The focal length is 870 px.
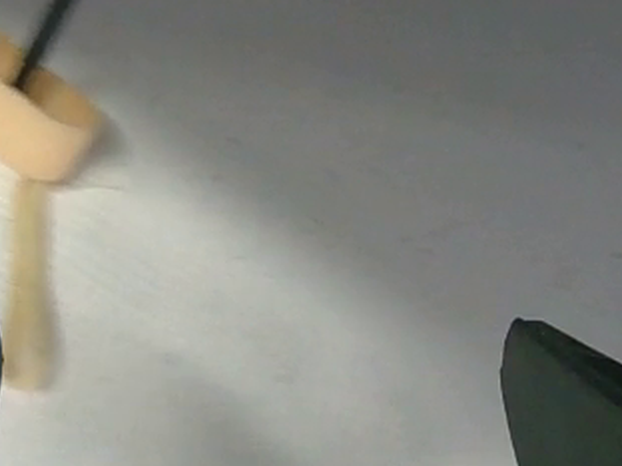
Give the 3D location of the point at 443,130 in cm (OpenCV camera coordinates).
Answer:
(5.0, -3.9, 33.5)

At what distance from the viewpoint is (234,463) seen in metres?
0.27

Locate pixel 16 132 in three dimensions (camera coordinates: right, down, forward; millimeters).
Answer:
(-90, -31, 261)

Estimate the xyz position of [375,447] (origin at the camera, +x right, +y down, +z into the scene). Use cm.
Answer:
(2.1, 7.1, 29.0)

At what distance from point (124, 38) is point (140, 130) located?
0.115 feet

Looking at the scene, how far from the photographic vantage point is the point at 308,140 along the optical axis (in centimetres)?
31.4

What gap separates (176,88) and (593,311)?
17.6cm

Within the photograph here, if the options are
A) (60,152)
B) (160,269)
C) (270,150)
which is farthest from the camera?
(270,150)

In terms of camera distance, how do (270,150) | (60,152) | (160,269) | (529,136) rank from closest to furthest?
(60,152) < (160,269) < (270,150) < (529,136)

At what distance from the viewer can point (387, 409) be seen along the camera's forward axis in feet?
0.97

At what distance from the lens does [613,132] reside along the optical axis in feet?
1.18

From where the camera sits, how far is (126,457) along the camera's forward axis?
0.26 meters

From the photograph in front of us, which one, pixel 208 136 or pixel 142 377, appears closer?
pixel 142 377

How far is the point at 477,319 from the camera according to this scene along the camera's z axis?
1.036ft

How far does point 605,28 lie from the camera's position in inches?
14.79

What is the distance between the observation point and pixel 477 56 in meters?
0.35

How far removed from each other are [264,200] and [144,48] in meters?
0.07

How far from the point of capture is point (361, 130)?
0.32 m

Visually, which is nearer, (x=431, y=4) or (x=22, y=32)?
(x=22, y=32)

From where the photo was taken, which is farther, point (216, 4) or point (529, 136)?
point (529, 136)

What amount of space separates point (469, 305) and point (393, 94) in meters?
0.09

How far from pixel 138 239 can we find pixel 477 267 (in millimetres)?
124

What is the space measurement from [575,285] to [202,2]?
0.18 meters
